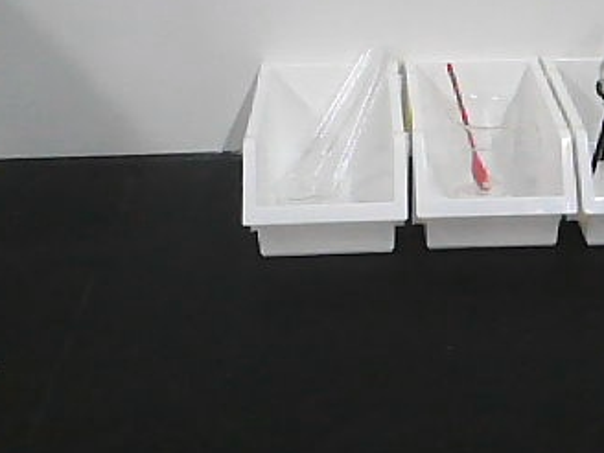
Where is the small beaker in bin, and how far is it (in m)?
(488, 146), 1.013 m
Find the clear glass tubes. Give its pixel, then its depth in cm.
(319, 166), 99.7 cm
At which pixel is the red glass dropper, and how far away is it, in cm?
(479, 170), 98.5 cm
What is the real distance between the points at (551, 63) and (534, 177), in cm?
13.3
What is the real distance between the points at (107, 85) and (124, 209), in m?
0.151
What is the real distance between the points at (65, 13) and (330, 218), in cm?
39.4
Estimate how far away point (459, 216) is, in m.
0.857
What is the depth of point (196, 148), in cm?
105.9
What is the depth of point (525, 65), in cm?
103.5
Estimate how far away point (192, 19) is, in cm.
99.3
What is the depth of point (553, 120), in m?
0.919
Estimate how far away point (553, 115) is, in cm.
92.4
